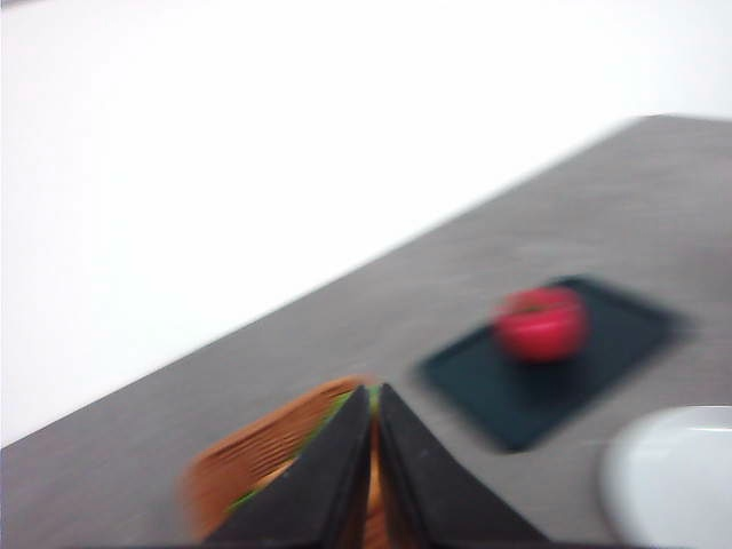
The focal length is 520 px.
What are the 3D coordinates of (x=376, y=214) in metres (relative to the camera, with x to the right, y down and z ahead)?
(0.004, -0.100, 0.851)

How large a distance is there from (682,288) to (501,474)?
0.34 meters

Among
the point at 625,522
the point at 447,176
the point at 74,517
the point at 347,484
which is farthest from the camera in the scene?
the point at 447,176

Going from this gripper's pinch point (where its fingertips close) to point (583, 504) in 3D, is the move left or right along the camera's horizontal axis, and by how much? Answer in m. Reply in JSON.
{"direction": "right", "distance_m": 0.168}

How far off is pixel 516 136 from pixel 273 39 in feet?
1.58

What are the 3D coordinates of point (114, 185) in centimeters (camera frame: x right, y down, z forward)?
(-32.0, -11.0, 64.4)

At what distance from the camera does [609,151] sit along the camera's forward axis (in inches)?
40.41

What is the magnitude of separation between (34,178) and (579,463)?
0.65 m

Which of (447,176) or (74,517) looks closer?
(74,517)

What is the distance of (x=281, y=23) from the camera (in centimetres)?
68.9

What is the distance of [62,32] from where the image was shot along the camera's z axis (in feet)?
1.88

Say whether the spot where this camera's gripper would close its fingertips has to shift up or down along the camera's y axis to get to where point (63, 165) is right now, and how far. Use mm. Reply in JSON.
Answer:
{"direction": "up", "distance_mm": 158}

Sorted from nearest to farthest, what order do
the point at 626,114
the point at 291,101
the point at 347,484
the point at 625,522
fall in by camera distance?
the point at 347,484, the point at 625,522, the point at 291,101, the point at 626,114

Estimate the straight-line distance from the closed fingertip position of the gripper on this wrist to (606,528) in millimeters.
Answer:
367

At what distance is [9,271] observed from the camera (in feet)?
2.01

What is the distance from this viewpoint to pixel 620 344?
56.0 cm

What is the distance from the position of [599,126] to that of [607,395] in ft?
2.41

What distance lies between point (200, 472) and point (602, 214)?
0.68m

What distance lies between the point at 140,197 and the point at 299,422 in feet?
1.19

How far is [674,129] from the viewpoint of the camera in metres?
1.04

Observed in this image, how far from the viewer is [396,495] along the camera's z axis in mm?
93

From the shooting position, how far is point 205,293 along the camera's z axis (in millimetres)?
740

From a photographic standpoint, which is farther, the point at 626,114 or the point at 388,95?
the point at 626,114

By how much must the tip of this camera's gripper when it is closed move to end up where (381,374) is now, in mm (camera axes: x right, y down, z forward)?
(7, 89, 493)

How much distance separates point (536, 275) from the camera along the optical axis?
0.72 metres

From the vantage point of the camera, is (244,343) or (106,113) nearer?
(106,113)

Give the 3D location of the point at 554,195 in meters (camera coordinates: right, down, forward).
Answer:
(0.317, -0.142, 0.920)
